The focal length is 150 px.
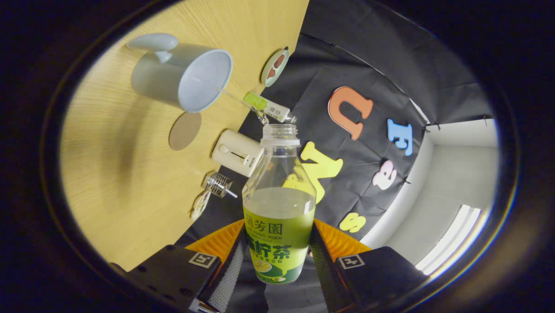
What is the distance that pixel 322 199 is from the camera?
2.824 ft

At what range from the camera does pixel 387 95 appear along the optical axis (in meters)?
0.724

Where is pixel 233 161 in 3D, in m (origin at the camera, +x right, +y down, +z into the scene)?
(-0.137, 0.018, 0.448)

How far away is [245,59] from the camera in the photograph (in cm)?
25.8

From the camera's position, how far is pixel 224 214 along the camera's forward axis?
0.816 meters

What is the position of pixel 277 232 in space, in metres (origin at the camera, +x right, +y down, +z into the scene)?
(0.000, 0.062, 0.092)

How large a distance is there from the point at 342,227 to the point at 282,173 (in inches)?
43.91

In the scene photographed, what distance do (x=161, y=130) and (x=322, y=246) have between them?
10.31 inches

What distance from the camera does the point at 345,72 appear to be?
669mm

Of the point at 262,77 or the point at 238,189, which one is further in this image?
the point at 238,189

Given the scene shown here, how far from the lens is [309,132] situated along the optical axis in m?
0.760

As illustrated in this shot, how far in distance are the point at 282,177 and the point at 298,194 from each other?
0.017 metres

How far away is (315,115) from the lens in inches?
29.01

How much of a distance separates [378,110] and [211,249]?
3.486ft

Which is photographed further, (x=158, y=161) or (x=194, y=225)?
(x=194, y=225)

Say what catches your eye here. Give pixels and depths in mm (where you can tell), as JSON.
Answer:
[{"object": "pale mug", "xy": [180, 75]}, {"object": "bottle", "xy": [279, 208], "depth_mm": 93}, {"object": "wooden table", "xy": [116, 185]}, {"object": "round brown coaster", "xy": [185, 130]}]

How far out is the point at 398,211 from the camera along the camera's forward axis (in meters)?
1.051

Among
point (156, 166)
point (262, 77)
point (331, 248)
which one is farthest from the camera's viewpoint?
point (262, 77)
